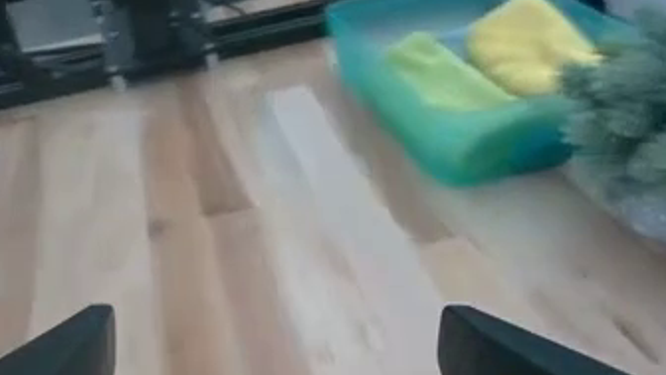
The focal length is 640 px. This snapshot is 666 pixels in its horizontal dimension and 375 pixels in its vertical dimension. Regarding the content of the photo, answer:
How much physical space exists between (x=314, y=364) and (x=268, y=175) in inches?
7.80

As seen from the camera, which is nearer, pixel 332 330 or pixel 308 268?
pixel 332 330

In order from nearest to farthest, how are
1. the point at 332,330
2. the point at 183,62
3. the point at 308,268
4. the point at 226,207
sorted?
the point at 332,330 → the point at 308,268 → the point at 226,207 → the point at 183,62

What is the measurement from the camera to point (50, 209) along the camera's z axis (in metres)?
0.505

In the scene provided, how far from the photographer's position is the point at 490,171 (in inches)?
19.32

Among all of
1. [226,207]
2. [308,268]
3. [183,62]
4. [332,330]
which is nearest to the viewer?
[332,330]

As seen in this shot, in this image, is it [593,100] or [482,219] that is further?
[482,219]

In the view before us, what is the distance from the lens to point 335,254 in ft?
1.454

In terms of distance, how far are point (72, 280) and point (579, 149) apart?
1.103ft

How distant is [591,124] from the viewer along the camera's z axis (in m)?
0.392

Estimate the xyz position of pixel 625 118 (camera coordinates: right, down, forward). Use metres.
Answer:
(0.151, -0.036, 0.375)

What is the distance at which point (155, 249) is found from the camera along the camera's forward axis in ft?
1.499

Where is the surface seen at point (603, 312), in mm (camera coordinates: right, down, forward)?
(149, 71, 391)

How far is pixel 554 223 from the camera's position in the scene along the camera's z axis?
45.8 centimetres

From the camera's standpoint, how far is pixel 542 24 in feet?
1.883

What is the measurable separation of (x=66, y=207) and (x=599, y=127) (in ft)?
1.267

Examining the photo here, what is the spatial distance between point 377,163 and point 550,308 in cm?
18.3

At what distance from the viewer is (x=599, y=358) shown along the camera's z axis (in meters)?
0.365

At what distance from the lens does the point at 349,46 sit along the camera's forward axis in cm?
58.7

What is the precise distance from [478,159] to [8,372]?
0.434 metres

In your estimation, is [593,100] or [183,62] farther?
[183,62]

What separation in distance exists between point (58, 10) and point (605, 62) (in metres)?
0.857

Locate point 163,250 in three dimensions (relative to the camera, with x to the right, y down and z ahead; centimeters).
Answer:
(-12.3, 4.6, 45.4)
